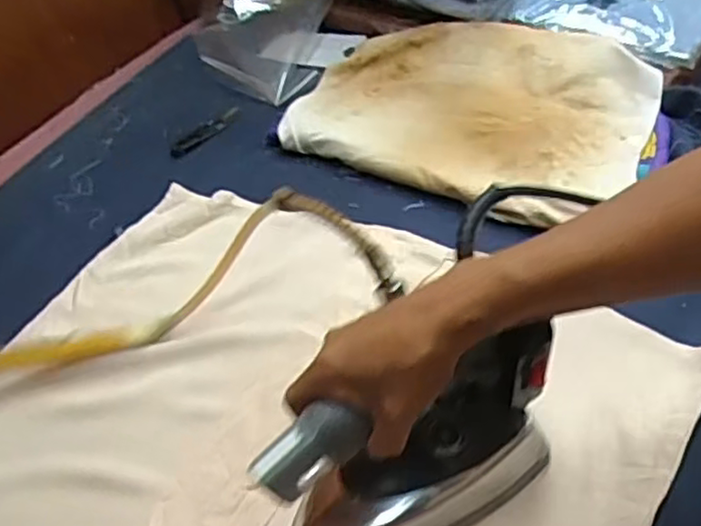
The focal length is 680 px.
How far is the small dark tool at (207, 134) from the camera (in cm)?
77.1
